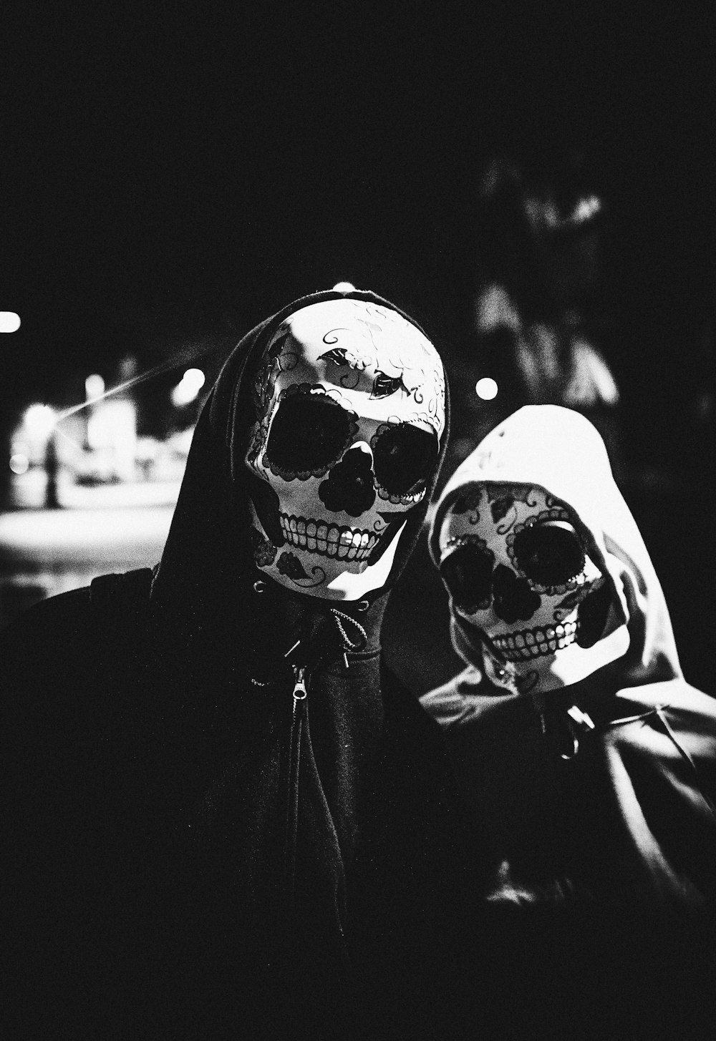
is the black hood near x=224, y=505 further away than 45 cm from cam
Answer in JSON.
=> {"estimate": true}
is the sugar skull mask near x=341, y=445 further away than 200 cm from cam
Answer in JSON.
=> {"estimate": false}
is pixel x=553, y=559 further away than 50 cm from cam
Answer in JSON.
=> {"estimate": true}
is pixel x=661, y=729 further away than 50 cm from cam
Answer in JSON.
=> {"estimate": true}
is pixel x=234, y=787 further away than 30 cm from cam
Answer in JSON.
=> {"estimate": true}
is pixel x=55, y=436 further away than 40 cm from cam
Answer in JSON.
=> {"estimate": true}
